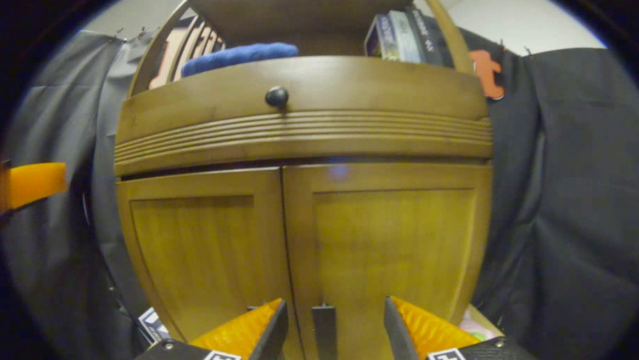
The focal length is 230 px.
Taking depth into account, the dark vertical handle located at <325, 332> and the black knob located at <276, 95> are 0.356 metres apart.
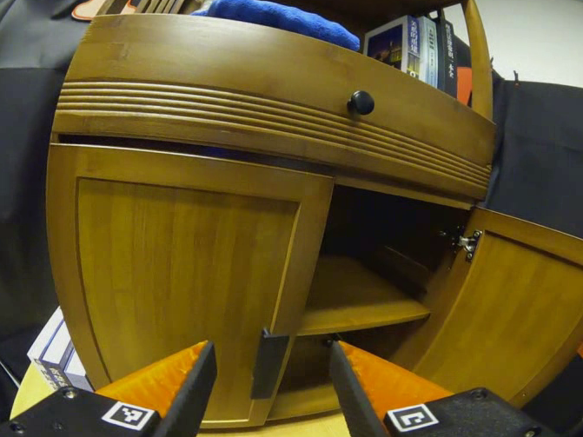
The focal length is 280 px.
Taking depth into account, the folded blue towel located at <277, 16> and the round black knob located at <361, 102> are 0.141 metres apart.
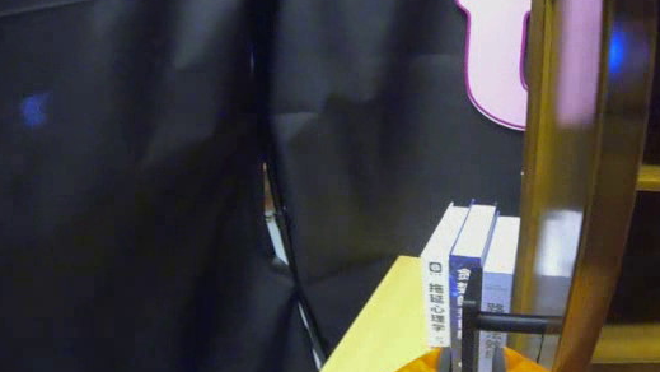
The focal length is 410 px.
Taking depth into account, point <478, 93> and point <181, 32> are 0.474 metres apart.
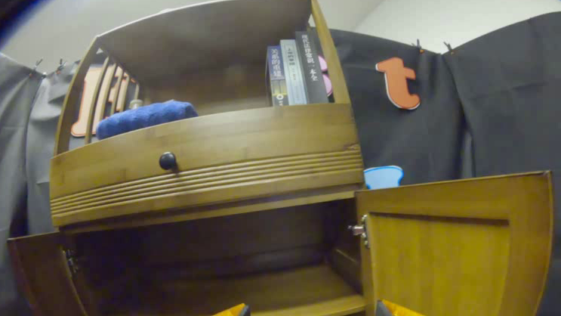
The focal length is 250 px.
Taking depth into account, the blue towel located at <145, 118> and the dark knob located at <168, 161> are 0.131 metres apart.
